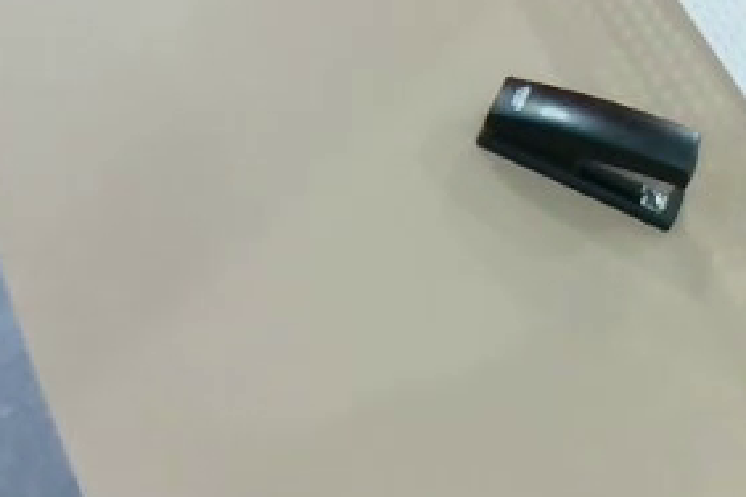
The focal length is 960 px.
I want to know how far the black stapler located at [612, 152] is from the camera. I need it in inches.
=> 19.5
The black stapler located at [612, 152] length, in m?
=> 0.109
